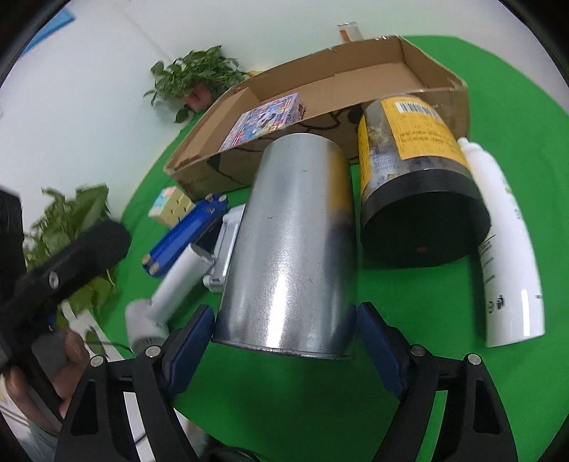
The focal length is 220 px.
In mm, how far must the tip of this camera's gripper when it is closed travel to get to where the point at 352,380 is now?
78

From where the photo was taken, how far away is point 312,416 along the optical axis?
130 millimetres

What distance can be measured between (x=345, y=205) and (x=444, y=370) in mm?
119

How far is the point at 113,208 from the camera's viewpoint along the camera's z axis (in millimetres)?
693

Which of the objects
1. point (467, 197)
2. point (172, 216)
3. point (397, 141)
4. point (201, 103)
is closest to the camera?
point (467, 197)

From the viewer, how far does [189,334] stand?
8.7 cm

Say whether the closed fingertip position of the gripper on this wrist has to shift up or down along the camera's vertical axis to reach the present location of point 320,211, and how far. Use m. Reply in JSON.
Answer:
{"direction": "up", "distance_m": 0.058}

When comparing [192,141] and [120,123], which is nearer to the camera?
[192,141]

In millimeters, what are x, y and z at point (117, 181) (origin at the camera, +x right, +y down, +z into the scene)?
(-707, -278, 691)

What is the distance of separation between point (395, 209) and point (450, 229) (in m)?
0.042

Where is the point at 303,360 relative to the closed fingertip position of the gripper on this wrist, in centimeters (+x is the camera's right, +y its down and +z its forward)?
(1.3, 5.4, 2.9)

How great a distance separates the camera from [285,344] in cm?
9.6

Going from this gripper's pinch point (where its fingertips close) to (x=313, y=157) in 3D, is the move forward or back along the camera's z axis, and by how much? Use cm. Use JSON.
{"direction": "forward", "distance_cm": 2.5}

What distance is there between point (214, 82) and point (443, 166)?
111.7cm

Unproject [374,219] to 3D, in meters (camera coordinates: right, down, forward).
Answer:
(0.049, -0.015, 0.113)

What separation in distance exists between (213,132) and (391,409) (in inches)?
18.21

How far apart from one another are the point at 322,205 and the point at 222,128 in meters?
0.351

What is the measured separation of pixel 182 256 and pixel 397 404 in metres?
0.242

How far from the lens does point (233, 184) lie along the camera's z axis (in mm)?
304

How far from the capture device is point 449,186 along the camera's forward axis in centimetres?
8.1

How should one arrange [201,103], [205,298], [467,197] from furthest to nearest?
[201,103] → [205,298] → [467,197]

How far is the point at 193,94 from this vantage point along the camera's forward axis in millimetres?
801

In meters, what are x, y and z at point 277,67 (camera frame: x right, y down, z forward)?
(-0.018, -0.432, 0.396)

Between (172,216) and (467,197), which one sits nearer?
(467,197)

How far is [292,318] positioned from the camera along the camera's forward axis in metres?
0.102

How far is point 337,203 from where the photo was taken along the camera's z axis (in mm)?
142

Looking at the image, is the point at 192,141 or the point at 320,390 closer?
the point at 320,390
